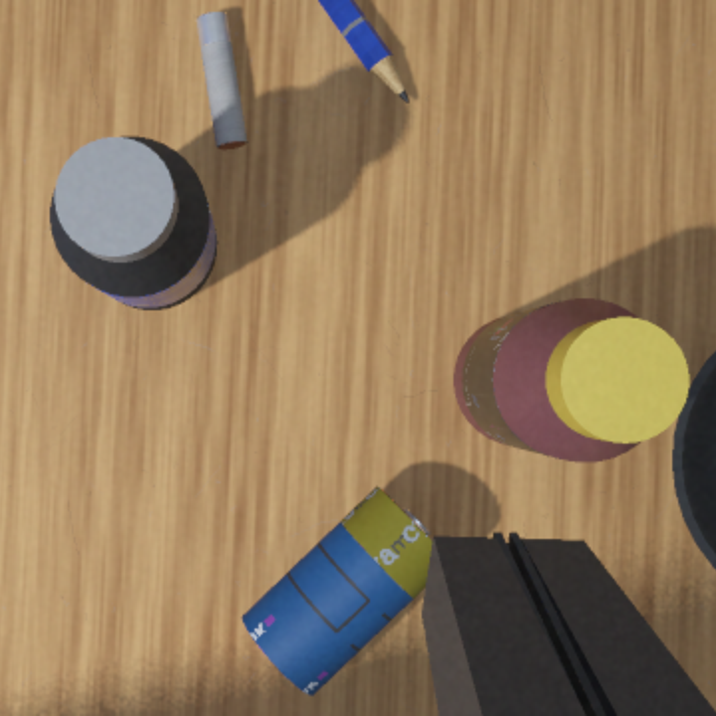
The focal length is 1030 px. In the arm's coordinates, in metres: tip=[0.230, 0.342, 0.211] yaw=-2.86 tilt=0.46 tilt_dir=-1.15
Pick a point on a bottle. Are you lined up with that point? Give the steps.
Bottle: at (571, 380)
Where the gripper would land: (337, 443)
Offset right in the image ~ 0.047 m
Offset up in the image ~ 0.022 m
Image right, in the arm's axes = (cos(yaw), sin(yaw)) = (cos(-2.86), sin(-2.86)) = (-0.961, -0.278)
Image up, in the arm's axes = (-sin(yaw), cos(yaw)) = (0.278, -0.961)
Move = offset right * image right + offset up * image up = 0.047 * (-0.961, -0.278) + 0.022 * (0.278, -0.961) = (-0.039, -0.034) m
Target = tip + move = (0.230, 0.342) + (-0.039, -0.034) = (0.191, 0.308) m
Length of the move = sqrt((-0.039)**2 + (-0.034)**2) = 0.052 m
Lined up (within 0.02 m)? 0.052 >= 0.02, so no
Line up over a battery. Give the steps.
Battery: at (343, 591)
Where the gripper would land: (337, 443)
Offset right in the image ~ 0.000 m
Offset up in the image ~ -0.043 m
Image right, in the arm's axes = (cos(yaw), sin(yaw)) = (cos(-2.86), sin(-2.86)) = (-0.961, -0.278)
Image up, in the arm's axes = (-sin(yaw), cos(yaw)) = (0.278, -0.961)
Move = offset right * image right + offset up * image up = 0.000 * (-0.961, -0.278) + (-0.043) * (0.278, -0.961) = (-0.012, 0.041) m
Target = tip + move = (0.230, 0.342) + (-0.012, 0.041) = (0.218, 0.383) m
Length of the move = sqrt((-0.012)**2 + 0.041**2) = 0.043 m
Lined up before the move (within 0.02 m)? 0.043 >= 0.02, so no
